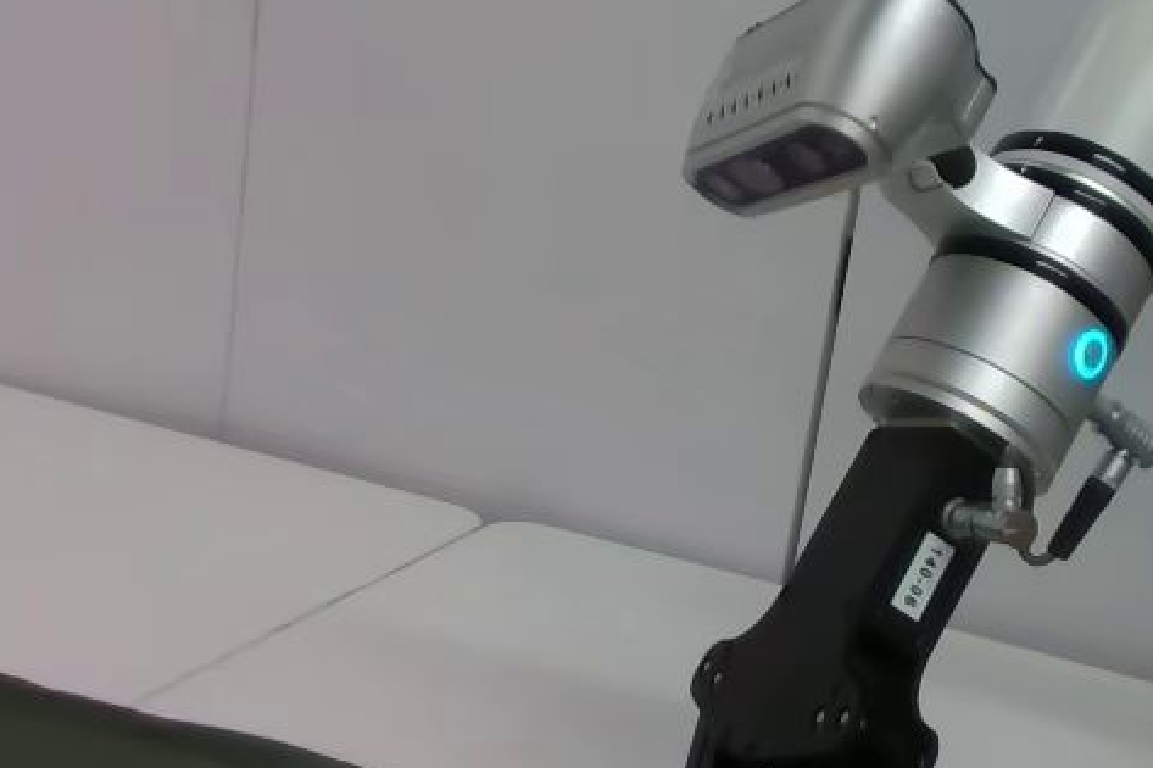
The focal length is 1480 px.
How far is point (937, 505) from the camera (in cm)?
40.9
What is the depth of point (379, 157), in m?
0.881
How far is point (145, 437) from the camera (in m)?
0.931
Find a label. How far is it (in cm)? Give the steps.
Pixel: (920, 579)
Edge pixels: (904, 612), (940, 540)
Size in the image = √((940 − 904)² + (612 − 540)²) = 80 px
Actual size ≈ 2.2 cm
Distance = focal length × actual size ÷ size in the image = 1480 × 2.2 ÷ 80 = 40.7 cm
